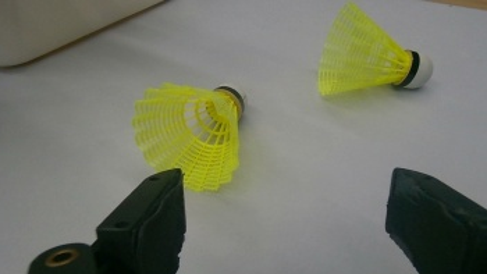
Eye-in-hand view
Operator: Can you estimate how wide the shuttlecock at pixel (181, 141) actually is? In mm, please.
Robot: Around 58 millimetres, I'd say.
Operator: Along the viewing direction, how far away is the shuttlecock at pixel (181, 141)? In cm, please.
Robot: The shuttlecock at pixel (181, 141) sits about 19.1 centimetres away.
